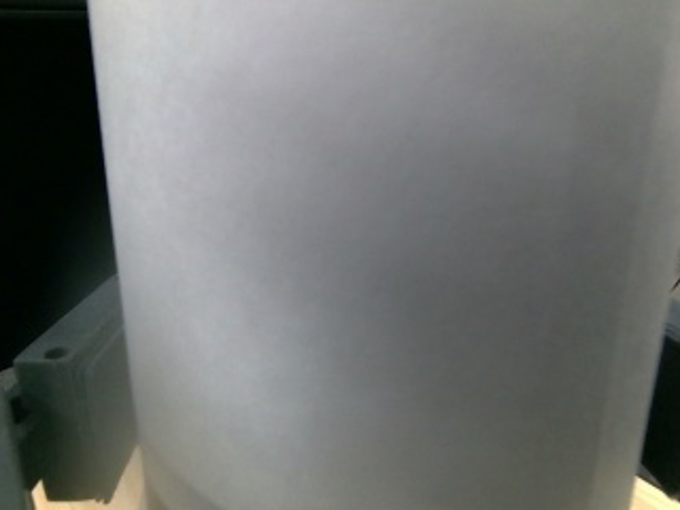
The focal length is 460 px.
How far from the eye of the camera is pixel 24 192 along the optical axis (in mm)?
993

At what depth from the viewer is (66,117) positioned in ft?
3.306

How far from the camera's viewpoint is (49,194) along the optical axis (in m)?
1.028

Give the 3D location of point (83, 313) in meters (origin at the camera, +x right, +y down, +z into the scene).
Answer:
(-0.043, 0.010, 0.075)

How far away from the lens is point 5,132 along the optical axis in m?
0.937

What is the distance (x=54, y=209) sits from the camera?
1.044 m

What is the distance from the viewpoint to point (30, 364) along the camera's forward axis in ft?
0.208

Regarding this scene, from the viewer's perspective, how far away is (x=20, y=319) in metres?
1.066

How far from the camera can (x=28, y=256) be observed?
1.038 m

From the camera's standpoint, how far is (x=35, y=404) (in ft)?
0.213
